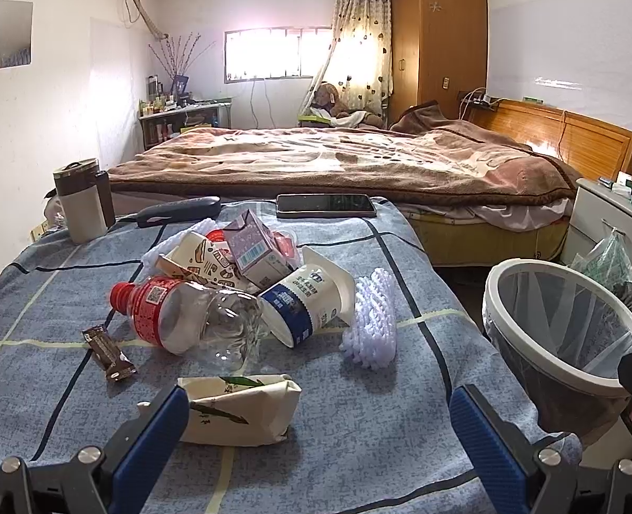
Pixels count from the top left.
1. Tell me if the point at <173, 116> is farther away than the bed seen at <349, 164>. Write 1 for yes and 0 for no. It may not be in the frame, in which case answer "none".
1
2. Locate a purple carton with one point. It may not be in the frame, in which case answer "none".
<252, 247>
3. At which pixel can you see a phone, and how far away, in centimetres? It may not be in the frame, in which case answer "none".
<325, 206>, 52.3 centimeters
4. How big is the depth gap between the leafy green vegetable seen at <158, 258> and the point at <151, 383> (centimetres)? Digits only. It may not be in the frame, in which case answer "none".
none
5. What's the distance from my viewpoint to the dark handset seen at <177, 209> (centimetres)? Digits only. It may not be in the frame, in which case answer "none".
48.7
